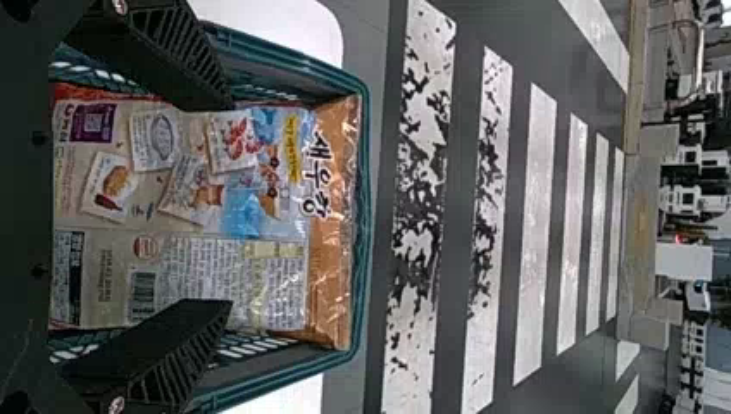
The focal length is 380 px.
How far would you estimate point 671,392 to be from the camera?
10429 millimetres

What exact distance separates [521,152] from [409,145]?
1.277m

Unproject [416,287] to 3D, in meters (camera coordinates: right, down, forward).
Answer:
(0.249, 0.403, 1.837)

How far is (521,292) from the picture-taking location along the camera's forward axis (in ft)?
9.082

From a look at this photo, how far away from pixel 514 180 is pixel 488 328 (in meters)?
1.019

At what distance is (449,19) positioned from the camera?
194.9 centimetres

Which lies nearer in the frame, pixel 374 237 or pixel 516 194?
pixel 374 237

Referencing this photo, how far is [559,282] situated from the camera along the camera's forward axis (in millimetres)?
3367

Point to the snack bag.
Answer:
(190, 276)

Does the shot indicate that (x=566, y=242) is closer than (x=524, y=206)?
No

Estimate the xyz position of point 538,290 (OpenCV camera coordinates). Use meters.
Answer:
(1.399, 0.692, 3.011)

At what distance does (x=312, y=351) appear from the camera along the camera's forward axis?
269mm

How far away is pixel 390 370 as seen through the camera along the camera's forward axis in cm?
171.8

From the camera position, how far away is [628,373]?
602.2cm

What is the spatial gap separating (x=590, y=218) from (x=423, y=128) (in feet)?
10.209

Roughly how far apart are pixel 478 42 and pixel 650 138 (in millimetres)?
4440

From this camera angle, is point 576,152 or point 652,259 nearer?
point 576,152

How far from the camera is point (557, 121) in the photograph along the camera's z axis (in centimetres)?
318.1
